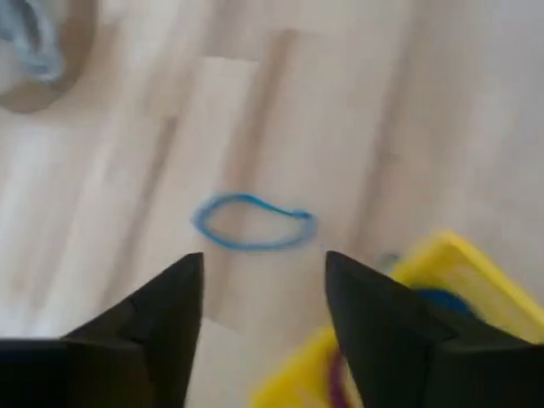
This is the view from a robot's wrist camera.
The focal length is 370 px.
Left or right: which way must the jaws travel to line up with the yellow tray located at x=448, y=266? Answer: Right
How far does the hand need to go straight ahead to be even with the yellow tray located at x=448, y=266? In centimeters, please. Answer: 4.3 centimeters
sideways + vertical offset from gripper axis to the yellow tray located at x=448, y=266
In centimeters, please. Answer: Right 8.3 centimeters; down 2.3 centimeters
